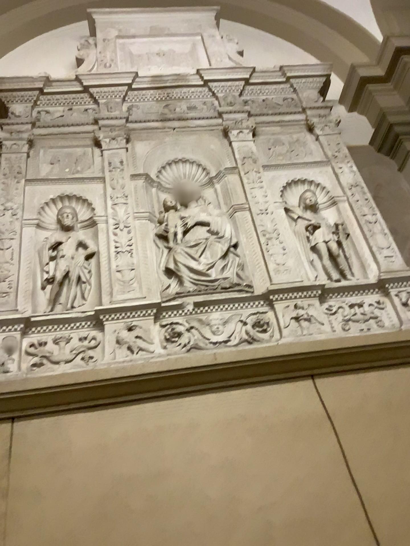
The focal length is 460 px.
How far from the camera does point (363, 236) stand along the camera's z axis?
97.1 inches

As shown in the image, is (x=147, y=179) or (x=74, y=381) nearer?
(x=74, y=381)

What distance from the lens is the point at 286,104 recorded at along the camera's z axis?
10.2 feet

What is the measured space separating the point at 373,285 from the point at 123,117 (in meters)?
1.86

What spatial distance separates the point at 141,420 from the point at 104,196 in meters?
1.29

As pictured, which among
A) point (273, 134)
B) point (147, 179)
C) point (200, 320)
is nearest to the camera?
point (200, 320)

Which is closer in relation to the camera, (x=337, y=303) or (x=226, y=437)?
(x=226, y=437)

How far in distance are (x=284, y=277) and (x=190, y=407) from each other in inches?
32.6

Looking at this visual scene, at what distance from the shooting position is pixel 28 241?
232 centimetres

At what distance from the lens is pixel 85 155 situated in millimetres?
2738

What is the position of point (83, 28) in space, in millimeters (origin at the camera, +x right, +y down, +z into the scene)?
(-1017, -2027, 3785)

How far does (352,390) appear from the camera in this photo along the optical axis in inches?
74.4

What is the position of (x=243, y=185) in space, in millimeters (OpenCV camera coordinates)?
(217, -496, 2625)

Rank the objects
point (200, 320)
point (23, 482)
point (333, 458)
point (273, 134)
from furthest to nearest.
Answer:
point (273, 134)
point (200, 320)
point (333, 458)
point (23, 482)

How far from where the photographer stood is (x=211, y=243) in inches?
93.5

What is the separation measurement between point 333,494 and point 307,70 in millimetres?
2712

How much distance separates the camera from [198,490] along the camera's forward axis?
5.34ft

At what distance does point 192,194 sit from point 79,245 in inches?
27.8

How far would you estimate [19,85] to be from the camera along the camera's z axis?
9.69 ft

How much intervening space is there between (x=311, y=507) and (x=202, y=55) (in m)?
2.98

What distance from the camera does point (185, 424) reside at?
176 cm

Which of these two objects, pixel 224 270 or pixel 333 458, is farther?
pixel 224 270

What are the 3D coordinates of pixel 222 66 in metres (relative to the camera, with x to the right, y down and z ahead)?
(0.11, -1.44, 3.19)
